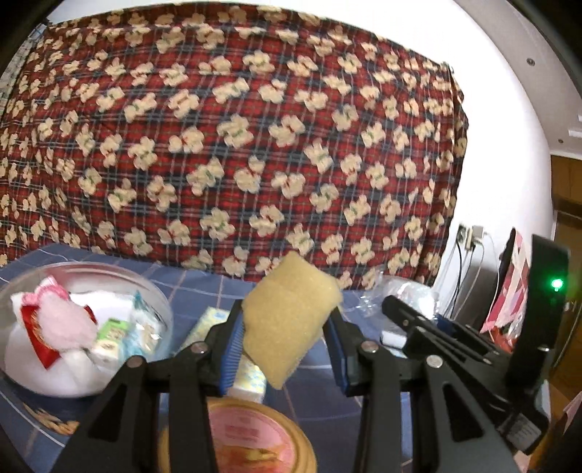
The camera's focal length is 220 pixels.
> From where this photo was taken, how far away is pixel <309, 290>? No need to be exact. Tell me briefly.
Maybe 4 inches.
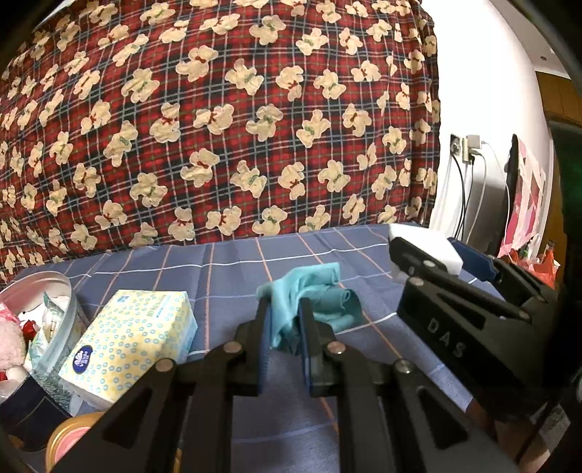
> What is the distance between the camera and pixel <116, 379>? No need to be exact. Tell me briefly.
Depth: 4 inches.
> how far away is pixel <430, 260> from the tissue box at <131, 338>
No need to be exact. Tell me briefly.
Roughly 8 inches in a straight line.
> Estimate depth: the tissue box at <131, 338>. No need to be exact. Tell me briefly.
Approximately 5 inches.
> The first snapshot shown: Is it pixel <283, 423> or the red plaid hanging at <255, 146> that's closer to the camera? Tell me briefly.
Closer: pixel <283, 423>
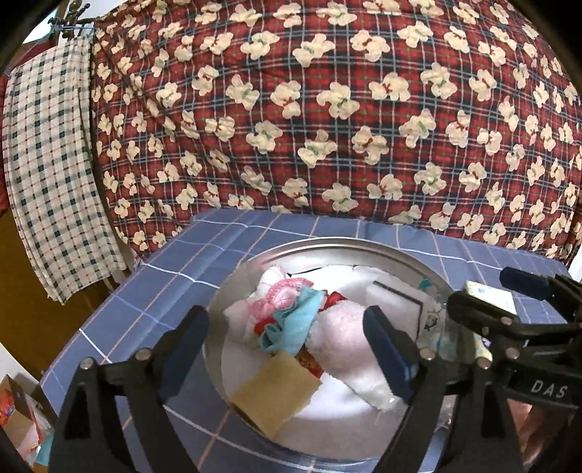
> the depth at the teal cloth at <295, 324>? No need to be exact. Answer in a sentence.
The camera is 7 inches from the teal cloth at <295, 324>.
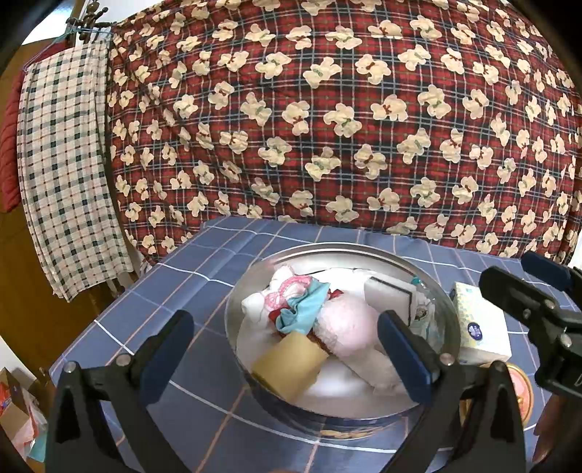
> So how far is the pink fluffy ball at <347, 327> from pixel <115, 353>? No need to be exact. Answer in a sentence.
That's roughly 12 inches.
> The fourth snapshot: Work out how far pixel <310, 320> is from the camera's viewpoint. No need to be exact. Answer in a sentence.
I'd say 8 inches.
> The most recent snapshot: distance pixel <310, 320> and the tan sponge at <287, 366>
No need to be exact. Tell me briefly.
Best guess: 2 inches.
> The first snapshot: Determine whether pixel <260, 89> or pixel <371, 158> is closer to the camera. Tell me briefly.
Pixel <260, 89>, it seems.
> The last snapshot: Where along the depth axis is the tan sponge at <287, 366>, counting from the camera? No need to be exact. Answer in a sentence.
I'd estimate 6 inches.
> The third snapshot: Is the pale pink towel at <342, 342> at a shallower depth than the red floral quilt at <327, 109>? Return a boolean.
true
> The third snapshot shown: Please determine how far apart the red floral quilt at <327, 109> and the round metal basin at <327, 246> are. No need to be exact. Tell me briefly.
Roughly 10 inches in a straight line.
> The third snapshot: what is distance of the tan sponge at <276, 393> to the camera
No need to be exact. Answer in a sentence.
It's about 5 inches away.
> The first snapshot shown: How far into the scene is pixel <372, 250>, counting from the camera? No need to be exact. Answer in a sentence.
The depth is 23 inches.
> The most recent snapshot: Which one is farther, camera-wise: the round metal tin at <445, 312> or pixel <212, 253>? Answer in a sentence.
Pixel <212, 253> is deeper.
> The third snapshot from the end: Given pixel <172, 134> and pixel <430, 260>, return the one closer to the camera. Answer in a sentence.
That's pixel <430, 260>.
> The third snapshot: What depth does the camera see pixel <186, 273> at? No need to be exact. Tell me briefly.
13 inches or so.
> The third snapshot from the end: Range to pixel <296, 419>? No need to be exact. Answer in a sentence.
The depth is 5 inches.
